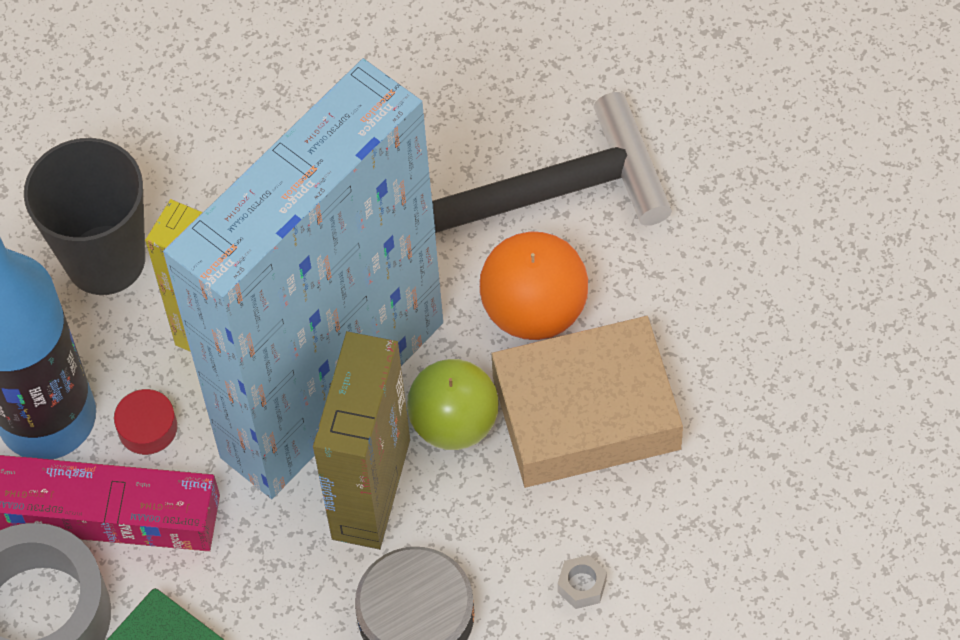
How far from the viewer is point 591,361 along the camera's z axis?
206.0 centimetres

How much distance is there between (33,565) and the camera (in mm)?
2038

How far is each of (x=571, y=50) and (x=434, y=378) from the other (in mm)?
346

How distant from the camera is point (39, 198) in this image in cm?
209.3

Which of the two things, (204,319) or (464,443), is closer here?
(204,319)

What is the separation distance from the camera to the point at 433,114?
2215 mm

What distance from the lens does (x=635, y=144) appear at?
2166 millimetres

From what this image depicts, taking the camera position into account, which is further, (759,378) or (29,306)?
(759,378)

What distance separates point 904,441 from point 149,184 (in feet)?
2.046

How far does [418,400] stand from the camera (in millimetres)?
2038

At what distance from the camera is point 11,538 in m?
2.003

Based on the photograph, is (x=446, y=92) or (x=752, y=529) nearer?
(x=752, y=529)

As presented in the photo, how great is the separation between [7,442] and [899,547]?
66.7 cm

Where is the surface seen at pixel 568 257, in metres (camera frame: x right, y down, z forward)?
(0.066, -0.047, 2.073)

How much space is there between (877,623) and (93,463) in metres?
0.583

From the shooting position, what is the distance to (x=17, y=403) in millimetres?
1998

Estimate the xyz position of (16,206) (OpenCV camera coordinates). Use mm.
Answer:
(-366, -90, 2188)
